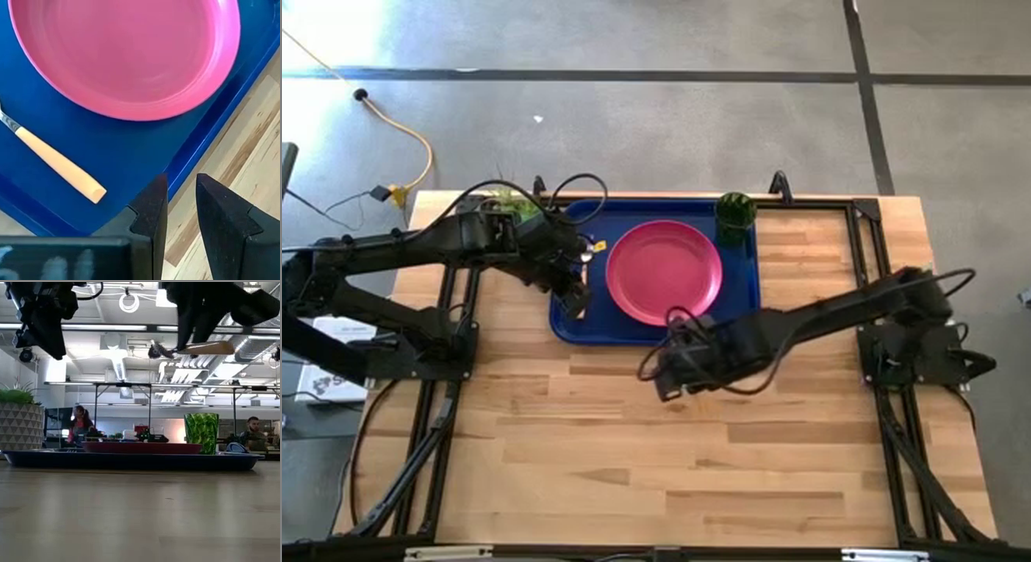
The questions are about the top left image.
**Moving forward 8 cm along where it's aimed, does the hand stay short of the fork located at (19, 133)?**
yes

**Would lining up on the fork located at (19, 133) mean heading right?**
no

